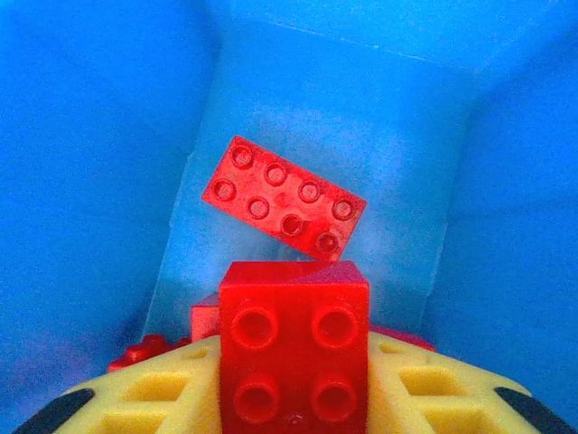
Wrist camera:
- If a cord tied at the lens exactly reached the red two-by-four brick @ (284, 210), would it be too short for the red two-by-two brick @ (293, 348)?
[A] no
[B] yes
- [A]
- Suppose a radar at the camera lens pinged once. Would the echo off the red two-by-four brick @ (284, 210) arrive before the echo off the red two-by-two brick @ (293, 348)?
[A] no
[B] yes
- [A]
